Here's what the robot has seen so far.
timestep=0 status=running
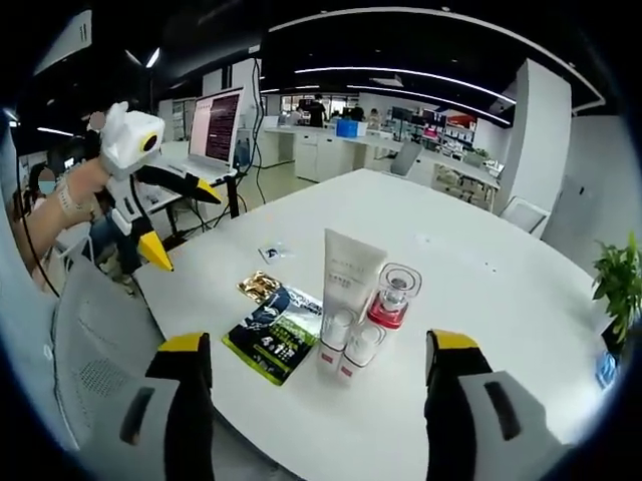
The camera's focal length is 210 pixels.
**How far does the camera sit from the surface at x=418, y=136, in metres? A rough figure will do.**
4.21 m

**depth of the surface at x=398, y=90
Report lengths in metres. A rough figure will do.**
4.45 m

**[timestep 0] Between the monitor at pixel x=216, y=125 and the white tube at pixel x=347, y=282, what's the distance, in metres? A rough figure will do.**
0.58 m

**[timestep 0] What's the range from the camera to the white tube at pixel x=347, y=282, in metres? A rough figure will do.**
0.19 m

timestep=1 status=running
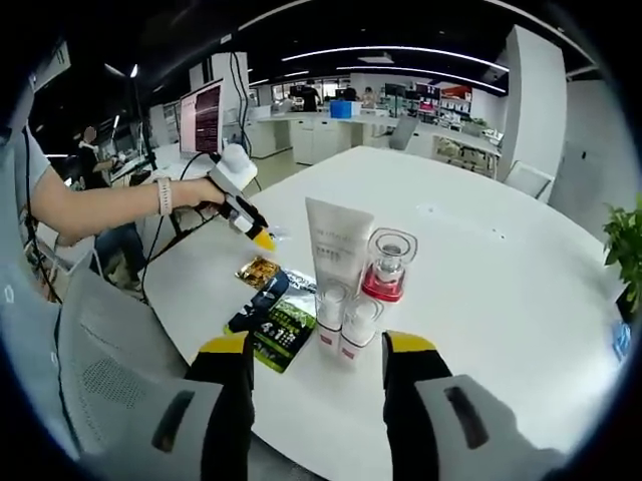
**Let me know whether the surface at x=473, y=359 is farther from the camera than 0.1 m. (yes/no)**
yes

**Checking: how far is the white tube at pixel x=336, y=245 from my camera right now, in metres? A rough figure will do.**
0.18 m

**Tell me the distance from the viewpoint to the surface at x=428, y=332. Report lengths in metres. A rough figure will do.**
0.25 m

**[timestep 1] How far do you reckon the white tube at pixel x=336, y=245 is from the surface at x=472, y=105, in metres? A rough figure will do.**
6.20 m

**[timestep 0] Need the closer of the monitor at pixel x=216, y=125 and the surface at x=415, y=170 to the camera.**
the monitor at pixel x=216, y=125

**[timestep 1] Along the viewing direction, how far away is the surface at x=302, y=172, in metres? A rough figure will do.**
0.74 m

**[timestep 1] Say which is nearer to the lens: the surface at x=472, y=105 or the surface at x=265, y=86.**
the surface at x=472, y=105

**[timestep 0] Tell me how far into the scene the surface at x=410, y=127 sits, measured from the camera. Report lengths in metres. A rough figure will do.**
4.24 m

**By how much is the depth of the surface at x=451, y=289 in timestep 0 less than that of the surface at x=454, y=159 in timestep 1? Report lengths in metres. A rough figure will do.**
2.79 m

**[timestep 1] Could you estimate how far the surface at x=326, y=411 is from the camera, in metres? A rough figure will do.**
0.18 m

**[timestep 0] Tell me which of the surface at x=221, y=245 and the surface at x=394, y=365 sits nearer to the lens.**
the surface at x=394, y=365

